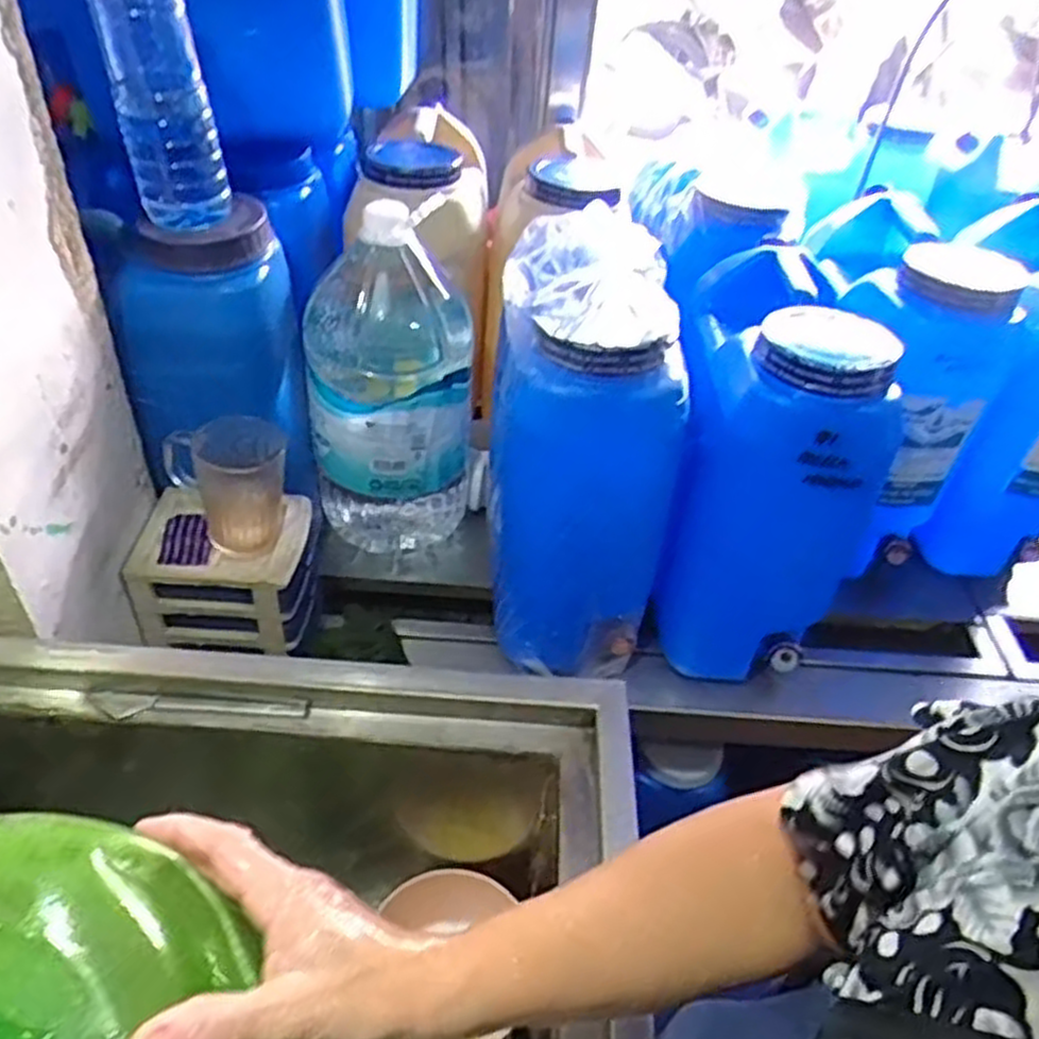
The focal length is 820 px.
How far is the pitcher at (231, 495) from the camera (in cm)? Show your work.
Edge pixels: (237, 416), (237, 557)
True size: about 14.4 cm
Size in the image = 557 - 416 = 141 px
Depth = focal length * true size / size in the image = 820 * 14.4 / 141 = 83.7 cm
